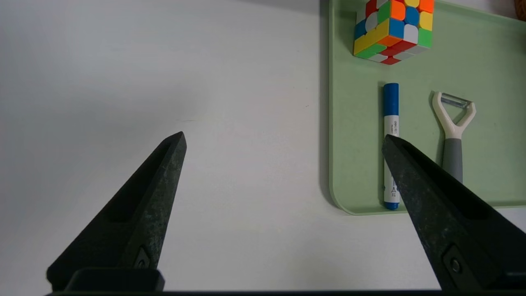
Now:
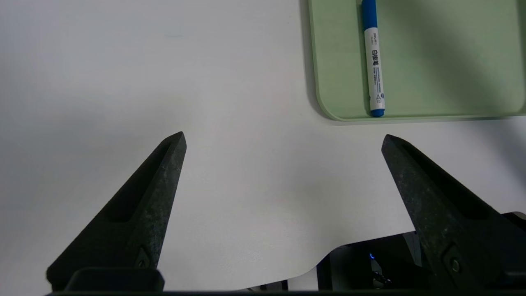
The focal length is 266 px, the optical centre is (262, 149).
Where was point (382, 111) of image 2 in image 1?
[396, 204]
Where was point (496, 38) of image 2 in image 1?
[518, 122]
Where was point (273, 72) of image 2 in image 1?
[285, 159]
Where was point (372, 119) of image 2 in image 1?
[384, 212]
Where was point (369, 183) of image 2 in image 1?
[375, 278]
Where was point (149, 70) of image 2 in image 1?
hidden
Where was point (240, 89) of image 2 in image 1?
[249, 178]
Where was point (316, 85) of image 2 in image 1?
[329, 174]
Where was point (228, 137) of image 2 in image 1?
[232, 229]
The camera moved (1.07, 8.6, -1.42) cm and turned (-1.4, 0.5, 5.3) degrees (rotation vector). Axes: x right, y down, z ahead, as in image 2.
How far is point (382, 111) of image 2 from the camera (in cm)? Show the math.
Same point in image 1: (396, 204)
Lens distortion: small
Corrected for the turn = (396, 204) rotated by (1.4, -0.5, -5.3) degrees = (397, 185)
Disparity in y = 185 - 111 = 74 px
Pixels from centre = 185 - 149 = 36 px
Depth = (focal length * move down - pixels from centre * move ahead) / disparity = (266 * 8.6 - 36 * (-1.42)) / 74 = (2287.6 - (-51.12)) / 74 = 2338.72 / 74 = 31.6 cm
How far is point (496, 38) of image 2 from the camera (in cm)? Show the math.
Same point in image 1: (518, 122)
Lens distortion: small
Corrected for the turn = (518, 122) rotated by (1.4, -0.5, -5.3) degrees = (511, 92)
Disparity in y = 92 - 38 = 54 px
Pixels from centre = 92 - 149 = -57 px
Depth = (focal length * move down - pixels from centre * move ahead) / disparity = (266 * 8.6 - (-57) * (-1.42)) / 54 = (2287.6 - 80.94) / 54 = 2206.66 / 54 = 40.9 cm
